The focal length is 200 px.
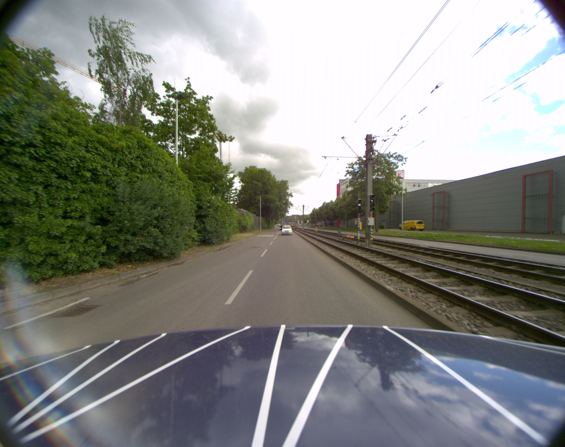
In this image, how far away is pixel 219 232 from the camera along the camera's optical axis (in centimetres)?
1344

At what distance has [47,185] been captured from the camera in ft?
15.2

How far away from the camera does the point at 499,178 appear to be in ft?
96.3

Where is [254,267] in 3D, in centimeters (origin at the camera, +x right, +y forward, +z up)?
(-117, 803, -168)

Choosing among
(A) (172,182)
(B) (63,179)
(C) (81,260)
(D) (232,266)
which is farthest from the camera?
(A) (172,182)

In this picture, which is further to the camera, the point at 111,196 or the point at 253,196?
the point at 253,196

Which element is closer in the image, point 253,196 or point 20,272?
point 20,272

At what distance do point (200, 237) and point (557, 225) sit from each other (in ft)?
128

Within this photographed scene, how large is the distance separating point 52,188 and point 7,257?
5.46 feet

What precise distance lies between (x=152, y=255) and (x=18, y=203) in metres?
3.90

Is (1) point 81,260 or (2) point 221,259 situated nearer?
(1) point 81,260

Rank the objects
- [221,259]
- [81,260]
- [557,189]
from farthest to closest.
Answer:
[557,189] → [221,259] → [81,260]

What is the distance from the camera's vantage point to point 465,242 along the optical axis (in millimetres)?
17750

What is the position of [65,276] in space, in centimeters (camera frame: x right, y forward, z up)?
(-556, 506, -129)

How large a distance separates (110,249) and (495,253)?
18.6 m

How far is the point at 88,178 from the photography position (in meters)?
5.49

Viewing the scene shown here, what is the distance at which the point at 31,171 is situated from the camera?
4358 mm

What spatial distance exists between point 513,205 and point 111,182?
142ft

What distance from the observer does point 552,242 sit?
1626 cm

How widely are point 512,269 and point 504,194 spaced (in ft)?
107

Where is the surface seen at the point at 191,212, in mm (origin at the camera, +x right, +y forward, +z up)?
(-5197, 11197, 731)

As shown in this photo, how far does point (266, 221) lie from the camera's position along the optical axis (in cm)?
6048

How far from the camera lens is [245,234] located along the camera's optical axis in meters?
27.6
